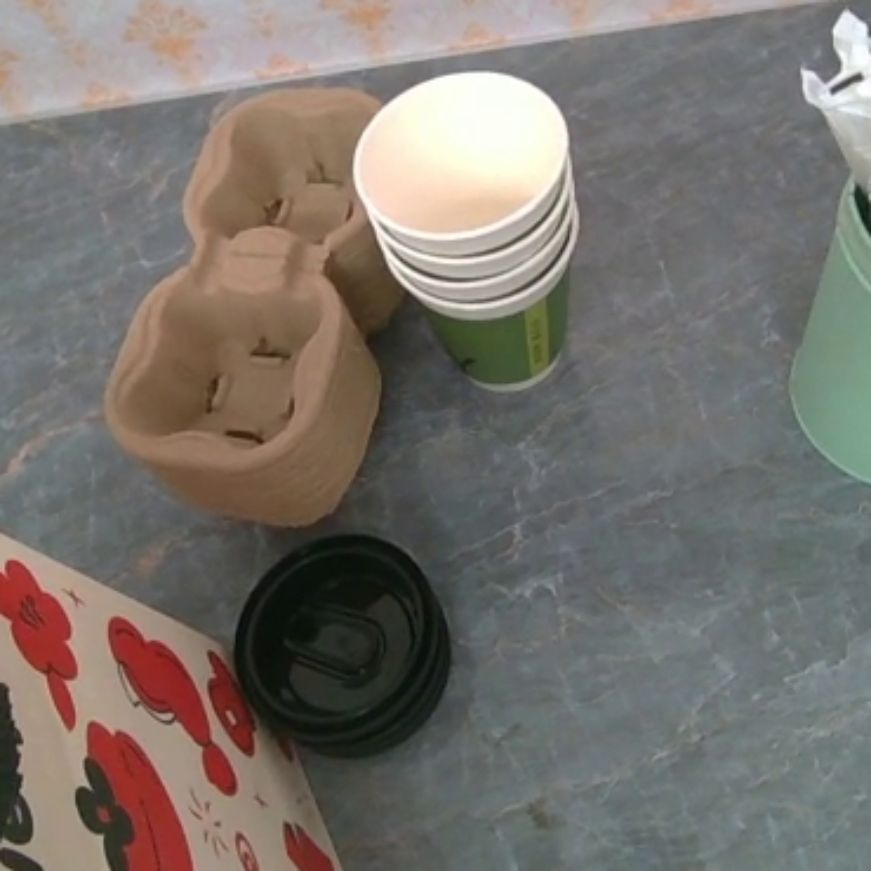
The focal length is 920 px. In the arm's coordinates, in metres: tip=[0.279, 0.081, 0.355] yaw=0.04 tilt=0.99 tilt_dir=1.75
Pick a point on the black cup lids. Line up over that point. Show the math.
Black cup lids: at (344, 643)
Where the gripper would land: (612, 848)
Gap right in the image ≈ -0.109 m
Gap up in the image ≈ 0.081 m
Image right, in the arm's axes = (cos(yaw), sin(yaw)) = (cos(0.04), sin(0.04)) = (0.999, 0.040)
Image up, in the arm's axes = (-sin(yaw), cos(yaw)) = (-0.040, 0.999)
Move = gap right * image right + gap up * image up = -0.109 * (0.999, 0.040) + 0.081 * (-0.040, 0.999) = (-0.112, 0.077) m
New position = tip + move = (0.279, 0.081) + (-0.112, 0.077) = (0.167, 0.158) m
Distance to move = sqrt((-0.112)^2 + 0.077^2) = 0.136 m
Lined up before the move (within 0.02 m)? 0.136 >= 0.02, so no
